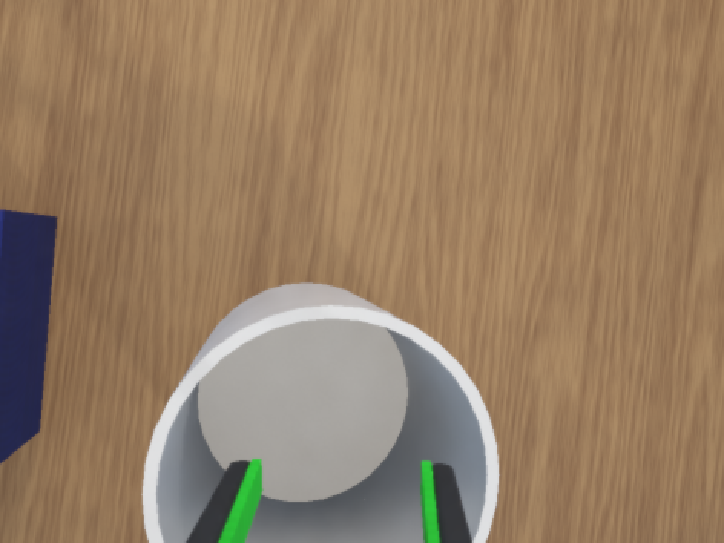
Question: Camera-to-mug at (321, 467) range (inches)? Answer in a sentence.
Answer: The z-distance from the camera to the mug at (321, 467) is 10.0 in.

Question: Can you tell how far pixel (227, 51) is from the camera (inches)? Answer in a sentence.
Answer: The distance from the camera to pixel (227, 51) is 9.7 in.

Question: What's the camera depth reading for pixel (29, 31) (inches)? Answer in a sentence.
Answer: From the viewpoint of this photo, pixel (29, 31) is 9.3 in away.

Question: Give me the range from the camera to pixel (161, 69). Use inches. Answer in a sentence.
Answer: The picture puts pixel (161, 69) at a depth of 9.6 in.

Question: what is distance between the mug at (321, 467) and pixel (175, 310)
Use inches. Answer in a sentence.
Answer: distance from the mug at (321, 467) to pixel (175, 310) is roughly 3.2 in

